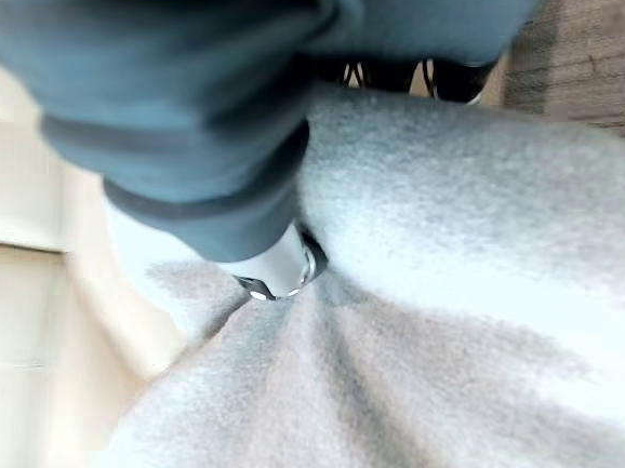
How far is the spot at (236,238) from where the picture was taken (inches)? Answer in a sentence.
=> From the lens, the spot at (236,238) is about 2.8 in away.
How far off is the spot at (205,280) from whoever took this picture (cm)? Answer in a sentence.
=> Seen from the camera, the spot at (205,280) lies at a depth of 11.5 cm.
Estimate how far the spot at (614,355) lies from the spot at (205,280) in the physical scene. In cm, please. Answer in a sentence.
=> Going straight from the spot at (205,280) to the spot at (614,355) covers 10.9 cm.
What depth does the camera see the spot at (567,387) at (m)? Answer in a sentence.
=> Seen from the camera, the spot at (567,387) lies at a depth of 0.076 m.
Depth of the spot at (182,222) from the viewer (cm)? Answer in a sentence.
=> Relative to the camera, the spot at (182,222) sits at a depth of 6.4 cm.
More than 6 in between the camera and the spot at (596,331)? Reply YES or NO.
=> NO
